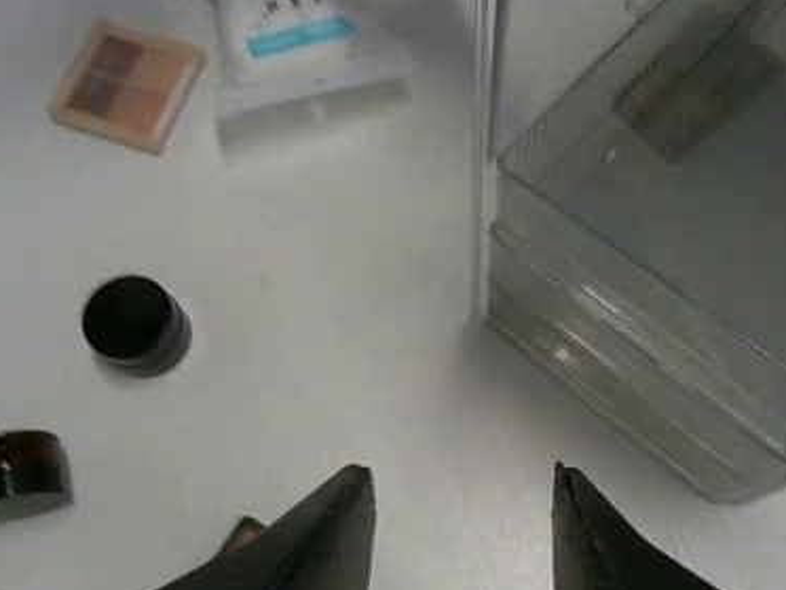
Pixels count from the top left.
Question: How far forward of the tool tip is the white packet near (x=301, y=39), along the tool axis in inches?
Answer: 14.1

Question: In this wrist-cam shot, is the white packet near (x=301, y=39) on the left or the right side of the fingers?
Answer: left

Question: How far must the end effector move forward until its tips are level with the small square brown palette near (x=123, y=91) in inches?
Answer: 14.0

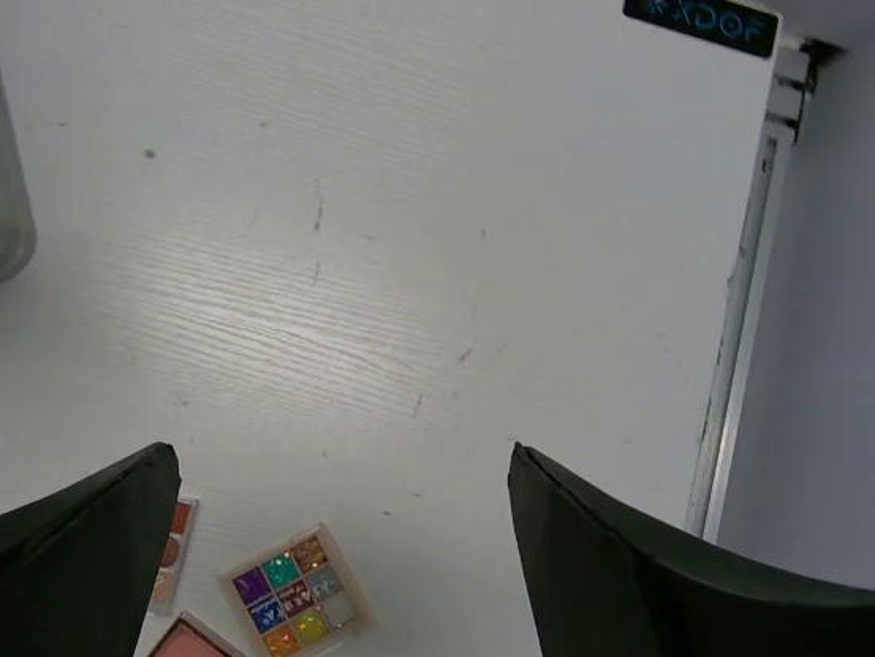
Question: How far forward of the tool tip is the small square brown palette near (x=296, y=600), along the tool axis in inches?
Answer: 2.2

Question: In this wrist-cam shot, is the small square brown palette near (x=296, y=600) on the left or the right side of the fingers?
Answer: left

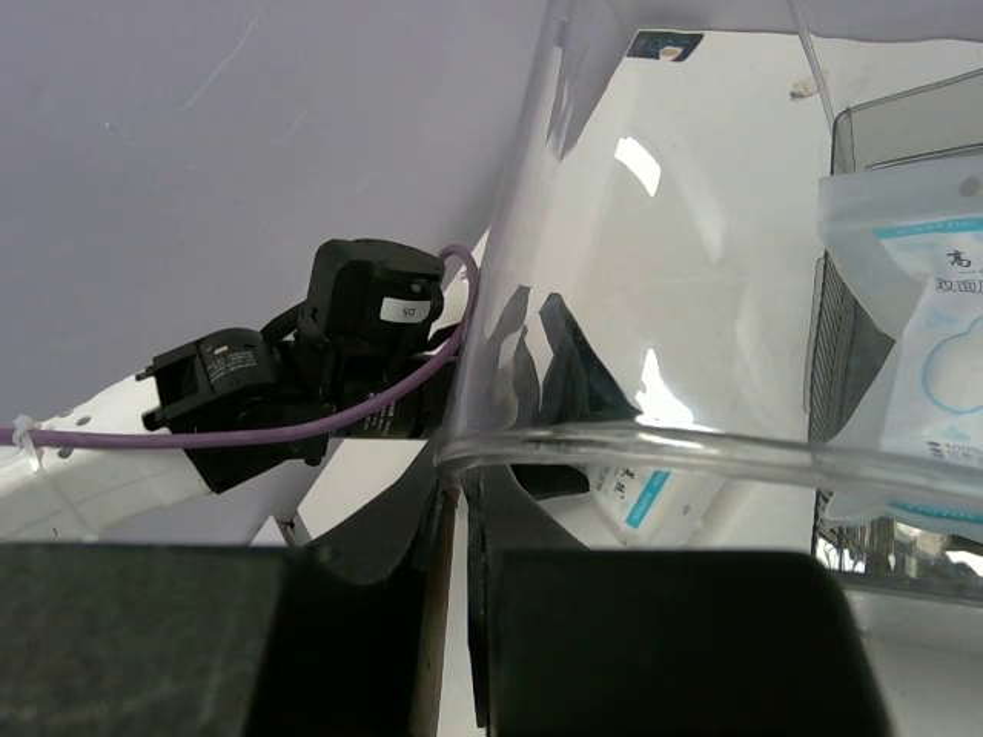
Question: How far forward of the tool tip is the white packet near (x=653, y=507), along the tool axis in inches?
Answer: 5.1

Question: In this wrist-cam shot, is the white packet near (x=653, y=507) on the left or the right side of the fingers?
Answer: right

